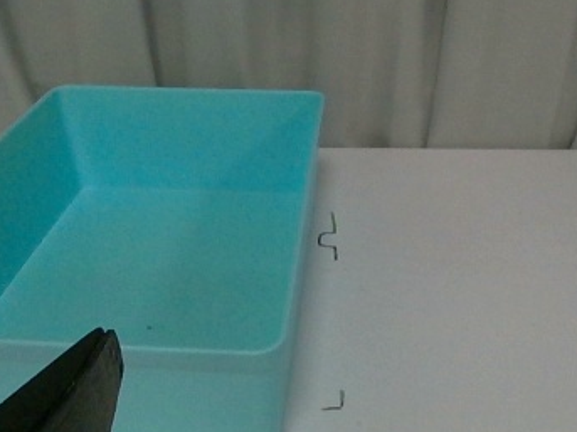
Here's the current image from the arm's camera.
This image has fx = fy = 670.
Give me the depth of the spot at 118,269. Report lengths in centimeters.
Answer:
52.6 centimeters
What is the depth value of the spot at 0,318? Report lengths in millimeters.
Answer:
480 millimeters
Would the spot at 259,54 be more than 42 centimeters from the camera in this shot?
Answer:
yep
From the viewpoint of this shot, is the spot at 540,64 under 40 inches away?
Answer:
yep
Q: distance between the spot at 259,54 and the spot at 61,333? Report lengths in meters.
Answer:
0.308 meters
